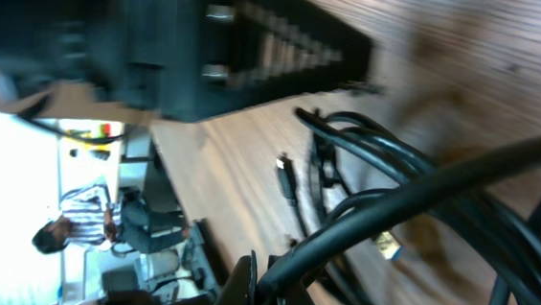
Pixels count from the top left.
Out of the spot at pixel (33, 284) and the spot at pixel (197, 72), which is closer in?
The spot at pixel (197, 72)
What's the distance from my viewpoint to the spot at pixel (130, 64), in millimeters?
Roughly 122 mm
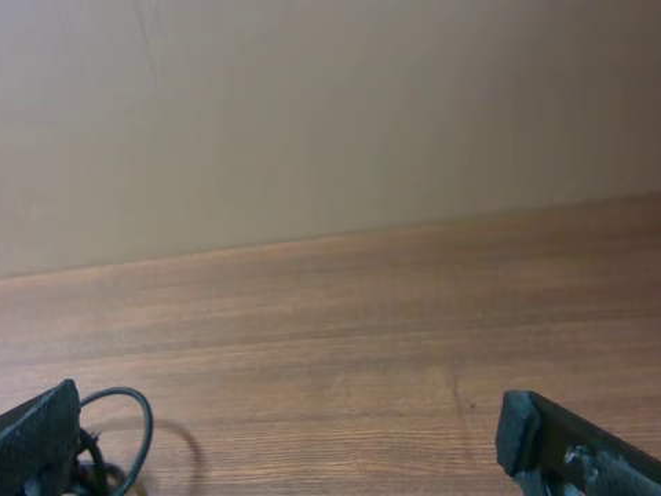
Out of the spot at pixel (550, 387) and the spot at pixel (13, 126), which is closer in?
The spot at pixel (550, 387)
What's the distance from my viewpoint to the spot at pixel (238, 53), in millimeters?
Roughly 542 mm
